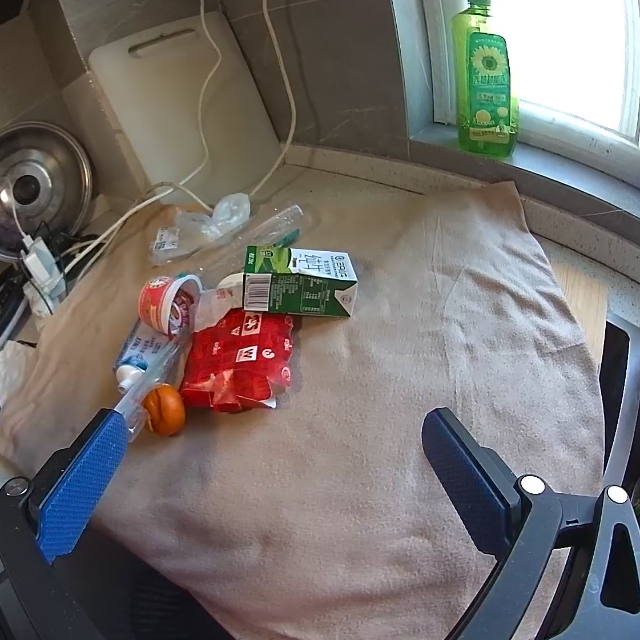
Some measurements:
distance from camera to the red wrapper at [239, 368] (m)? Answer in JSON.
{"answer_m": 0.285}
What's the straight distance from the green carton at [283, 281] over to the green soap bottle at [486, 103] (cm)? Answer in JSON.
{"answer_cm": 35.8}
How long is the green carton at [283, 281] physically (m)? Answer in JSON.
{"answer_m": 0.101}
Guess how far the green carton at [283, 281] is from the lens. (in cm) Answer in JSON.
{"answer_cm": 31.6}
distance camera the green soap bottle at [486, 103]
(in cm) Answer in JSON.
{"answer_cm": 33.5}
